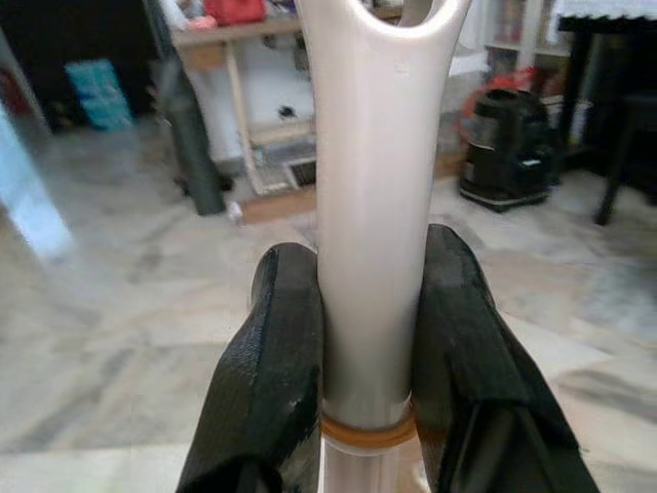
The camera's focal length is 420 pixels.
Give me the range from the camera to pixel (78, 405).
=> Somewhere near 100.5 cm.
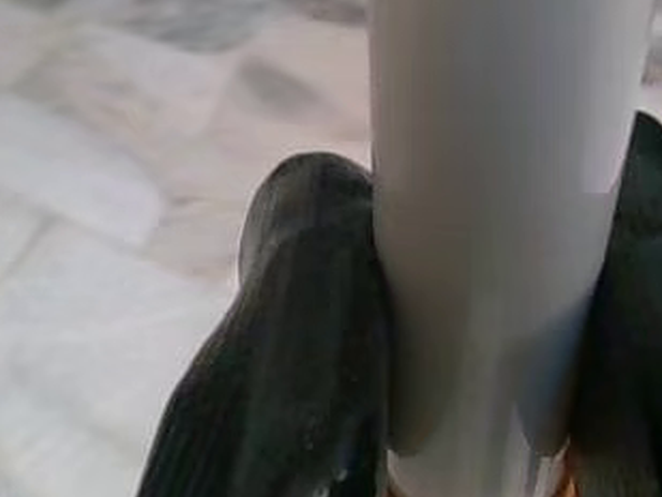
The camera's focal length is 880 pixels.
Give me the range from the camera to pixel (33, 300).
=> Somewhere near 98.6 cm.
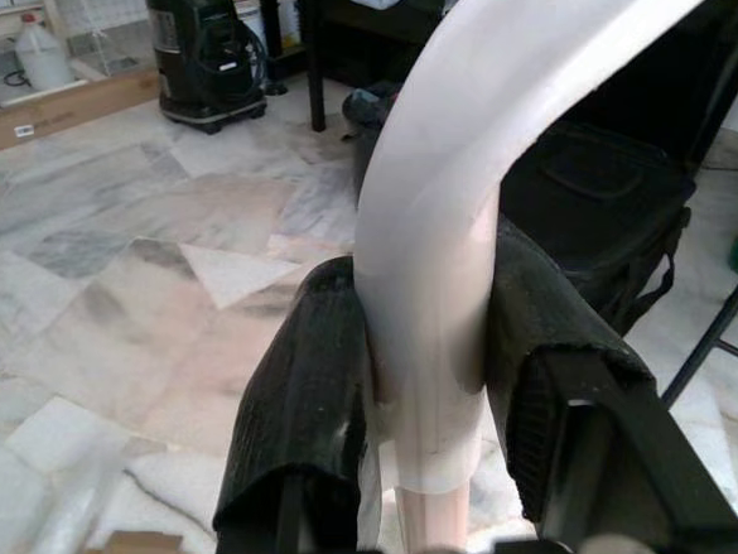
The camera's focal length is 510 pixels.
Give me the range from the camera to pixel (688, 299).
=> Somewhere near 106.5 cm.
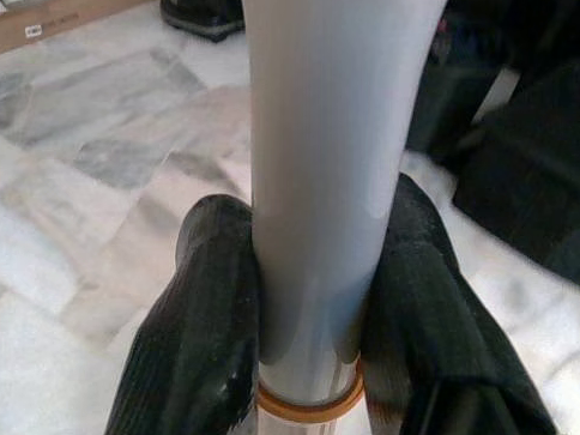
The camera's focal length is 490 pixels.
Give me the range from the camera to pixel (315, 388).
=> Somewhere near 9.3 cm.
